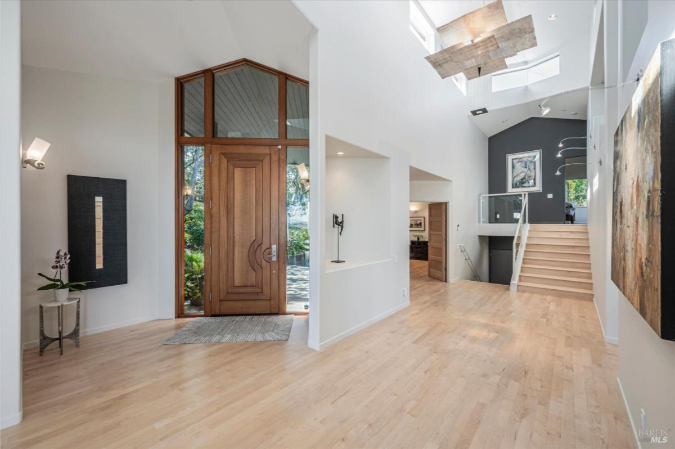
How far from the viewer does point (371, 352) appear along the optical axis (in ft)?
11.3

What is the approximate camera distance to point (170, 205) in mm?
4555

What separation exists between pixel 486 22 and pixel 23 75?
633 cm

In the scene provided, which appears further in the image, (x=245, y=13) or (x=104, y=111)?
(x=104, y=111)

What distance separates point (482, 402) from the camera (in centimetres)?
248

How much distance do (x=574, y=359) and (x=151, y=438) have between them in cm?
415

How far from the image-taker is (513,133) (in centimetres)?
1077

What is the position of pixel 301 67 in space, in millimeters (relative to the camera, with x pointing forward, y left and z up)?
(4430, 544, 2349)

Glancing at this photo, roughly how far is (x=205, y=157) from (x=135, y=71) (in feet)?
4.76

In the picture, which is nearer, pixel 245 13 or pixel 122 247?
pixel 245 13

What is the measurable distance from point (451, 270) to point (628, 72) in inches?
236

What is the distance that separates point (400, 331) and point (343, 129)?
2.86 meters

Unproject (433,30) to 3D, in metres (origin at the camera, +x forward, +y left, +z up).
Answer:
(7.43, -2.43, 4.88)

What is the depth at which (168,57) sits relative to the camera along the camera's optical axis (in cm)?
402

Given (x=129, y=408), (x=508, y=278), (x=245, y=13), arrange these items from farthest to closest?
(x=508, y=278)
(x=245, y=13)
(x=129, y=408)

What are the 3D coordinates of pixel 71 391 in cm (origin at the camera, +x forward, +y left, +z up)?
(264, 238, -149)

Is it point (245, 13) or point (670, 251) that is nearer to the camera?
point (670, 251)

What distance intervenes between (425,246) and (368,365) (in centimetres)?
1067

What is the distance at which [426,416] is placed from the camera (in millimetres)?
2297

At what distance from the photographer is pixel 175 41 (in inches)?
148

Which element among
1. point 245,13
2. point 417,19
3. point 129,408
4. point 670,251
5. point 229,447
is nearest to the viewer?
point 670,251

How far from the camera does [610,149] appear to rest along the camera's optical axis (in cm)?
367

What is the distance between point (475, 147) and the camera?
32.6 feet
